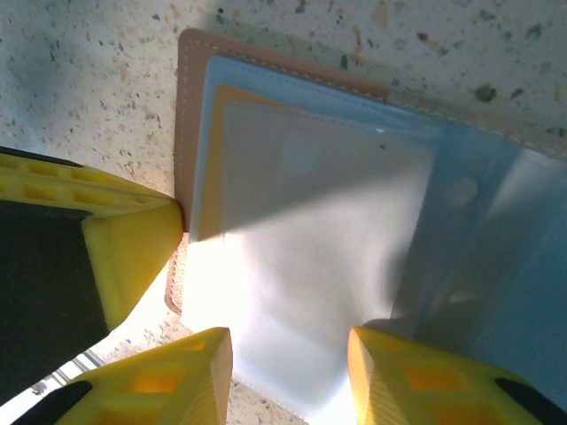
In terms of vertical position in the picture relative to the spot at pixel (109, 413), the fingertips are further up.
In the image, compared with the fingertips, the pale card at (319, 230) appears higher.
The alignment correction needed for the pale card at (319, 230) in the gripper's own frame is 1 centimeter right and 3 centimeters up.
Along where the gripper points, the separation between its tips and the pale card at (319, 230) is 1 centimeter.
